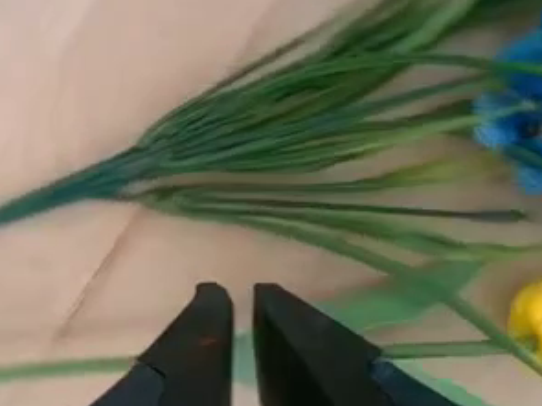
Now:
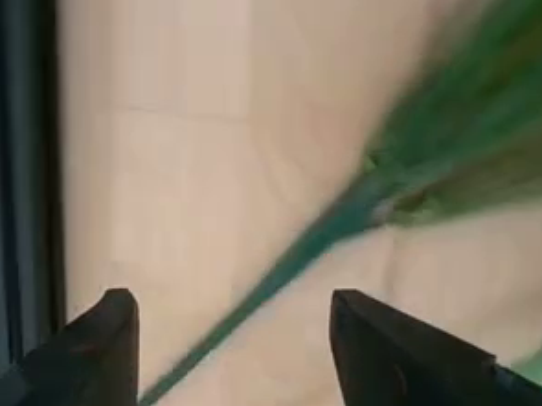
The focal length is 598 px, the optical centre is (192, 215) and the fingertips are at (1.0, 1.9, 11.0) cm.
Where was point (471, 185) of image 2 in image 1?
[213, 198]
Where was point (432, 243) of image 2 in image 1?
[163, 230]
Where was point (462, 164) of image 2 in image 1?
[213, 178]
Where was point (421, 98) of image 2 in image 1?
[212, 106]
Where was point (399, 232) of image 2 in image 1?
[141, 211]
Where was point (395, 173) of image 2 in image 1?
[161, 160]
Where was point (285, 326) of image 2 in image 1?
[3, 258]
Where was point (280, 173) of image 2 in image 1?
[65, 119]
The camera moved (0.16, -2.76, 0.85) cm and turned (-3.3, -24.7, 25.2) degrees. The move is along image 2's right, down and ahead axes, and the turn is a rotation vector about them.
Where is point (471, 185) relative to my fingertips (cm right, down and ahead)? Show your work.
Match in image 1: (213, 198)
Lens distortion: small
Without the rotation = (213, 198) rotated by (3.3, 24.7, -25.2) degrees = (465, 91)
Disparity in y = 91 - 185 = -94 px
Pixels from centre = 91 - 215 = -124 px
Depth = (focal length × move down - pixels from centre × move ahead) / disparity = (598 × (-2.76) - (-124) × 0.85) / (-94) = (-1650.48 - (-105.4)) / (-94) = -1545.08 / (-94) = 16.4 cm
Right of the camera = (x - centre x) × depth / focal length = (471 - 192) × 16.4 / 598 = 7.7 cm
Down from the camera = (y - centre y) × depth / focal length = (185 - 215) × 16.4 / 598 = -0.8 cm
From the fingertips = (right, down, depth) - fingertips = (7.7, -0.8, 16.4) - (1.0, 1.9, 11.0) = (6.7, -2.7, 5.4) cm
If I closed now, would that point be between the fingertips? no
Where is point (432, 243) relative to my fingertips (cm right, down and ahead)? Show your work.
Match in image 1: (163, 230)
Lens distortion: small
Without the rotation = (163, 230) rotated by (3.3, 24.7, -25.2) degrees = (426, 148)
Disparity in y = 148 - 243 = -95 px
Pixels from centre = 148 - 215 = -67 px
Depth = (focal length × move down - pixels from centre × move ahead) / disparity = (598 × (-2.76) - (-67) × 0.85) / (-95) = (-1650.48 - (-56.95)) / (-95) = -1593.53 / (-95) = 16.8 cm
Right of the camera = (x - centre x) × depth / focal length = (432 - 192) × 16.8 / 598 = 6.7 cm
Down from the camera = (y - centre y) × depth / focal length = (243 - 215) × 16.8 / 598 = 0.8 cm
From the fingertips = (right, down, depth) - fingertips = (6.7, 0.8, 16.8) - (1.0, 1.9, 11.0) = (5.7, -1.1, 5.8) cm
If I closed now, would that point be between the fingertips? no
